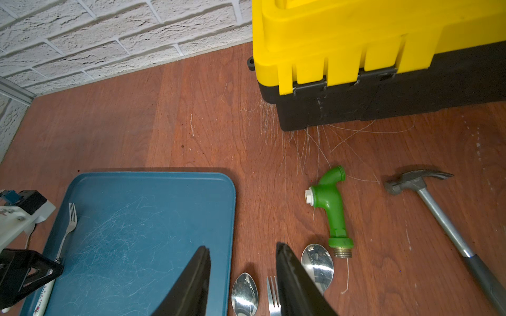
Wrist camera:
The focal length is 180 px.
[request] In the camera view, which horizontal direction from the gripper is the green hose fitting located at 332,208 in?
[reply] right
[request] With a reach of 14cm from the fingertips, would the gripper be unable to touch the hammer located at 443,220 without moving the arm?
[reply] yes
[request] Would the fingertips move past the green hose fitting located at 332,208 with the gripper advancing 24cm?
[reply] yes
